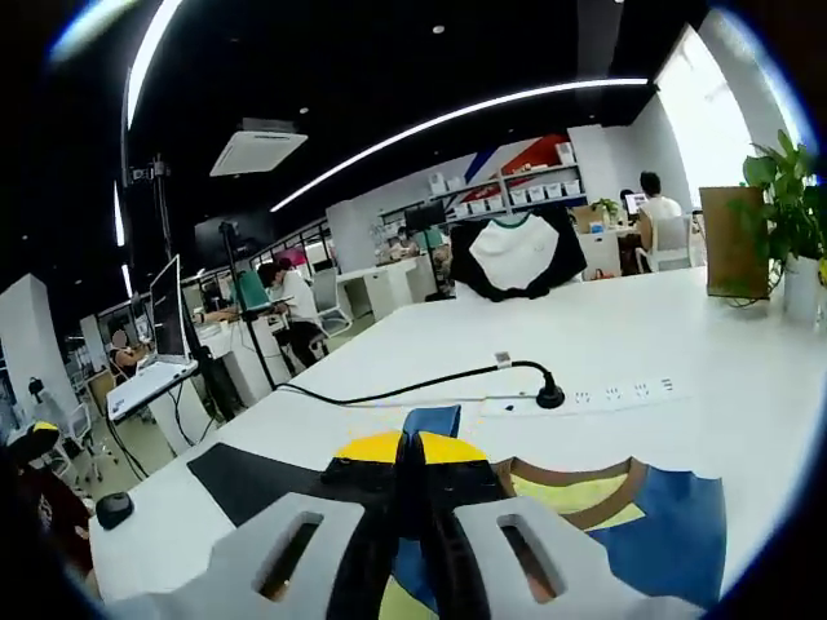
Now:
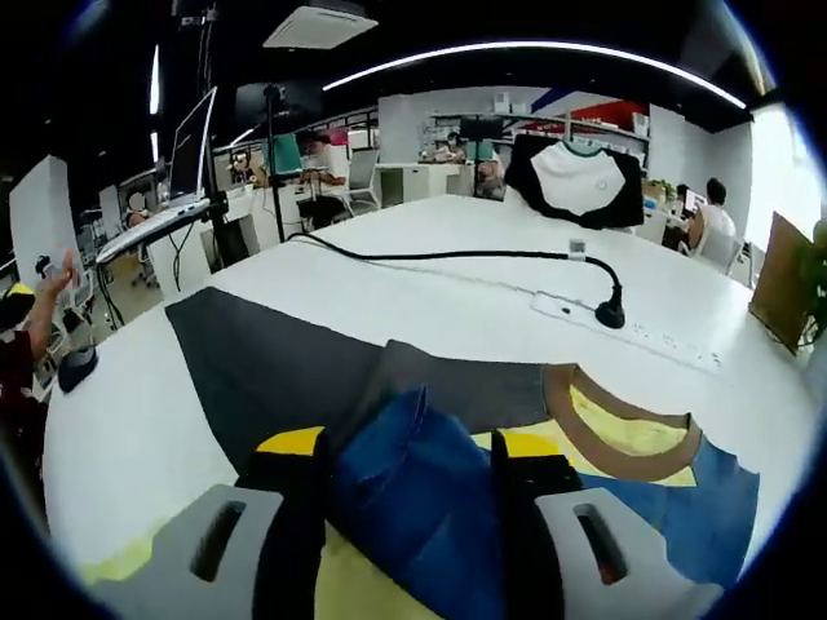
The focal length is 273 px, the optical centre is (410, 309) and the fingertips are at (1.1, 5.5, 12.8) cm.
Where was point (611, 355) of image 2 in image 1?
[556, 433]
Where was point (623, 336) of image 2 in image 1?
[565, 411]
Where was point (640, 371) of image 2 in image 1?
[580, 437]
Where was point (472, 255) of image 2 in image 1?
[424, 385]
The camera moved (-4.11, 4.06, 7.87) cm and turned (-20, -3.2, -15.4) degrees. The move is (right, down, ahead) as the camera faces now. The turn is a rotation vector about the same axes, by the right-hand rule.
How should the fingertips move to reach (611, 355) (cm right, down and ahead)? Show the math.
Same point in image 1: (556, 433)
Lens distortion: too large to triangulate
Depth by eye ≈ 19.0 cm
Right of the camera ≈ 17.8 cm
Down from the camera ≈ 4.1 cm
Offset = (right, down, depth) - fingertips = (17.8, 4.1, 19.0) - (1.1, 5.5, 12.8) = (16.7, -1.4, 6.2) cm
Would closing now pinch that exact spot? no
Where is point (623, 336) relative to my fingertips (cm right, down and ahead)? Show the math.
Same point in image 1: (565, 411)
Lens distortion: too large to triangulate
Depth by eye ≈ 21.0 cm
Right of the camera ≈ 21.2 cm
Down from the camera ≈ 2.7 cm
Offset = (right, down, depth) - fingertips = (21.2, 2.7, 21.0) - (1.1, 5.5, 12.8) = (20.1, -2.8, 8.2) cm
Would closing now pinch that exact spot? no
